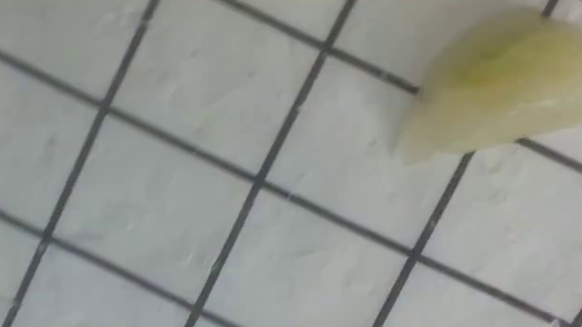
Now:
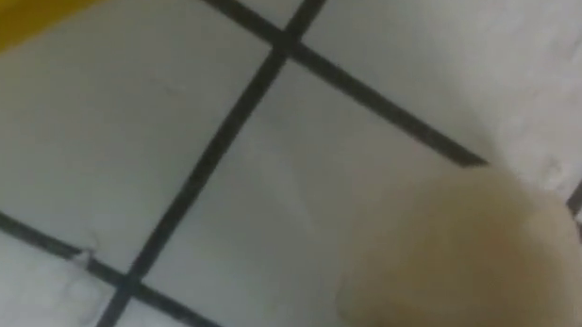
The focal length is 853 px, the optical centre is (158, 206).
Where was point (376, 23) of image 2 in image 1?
out of view
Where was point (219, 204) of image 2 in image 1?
out of view
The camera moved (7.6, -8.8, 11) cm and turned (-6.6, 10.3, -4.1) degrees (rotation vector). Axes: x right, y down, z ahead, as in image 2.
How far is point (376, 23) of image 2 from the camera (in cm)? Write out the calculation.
Same point in image 1: out of view, so can't triangulate
Depth by eye ≈ 11.9 cm
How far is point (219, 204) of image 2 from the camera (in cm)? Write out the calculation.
Same point in image 1: out of view, so can't triangulate
Depth by eye ≈ 12.4 cm
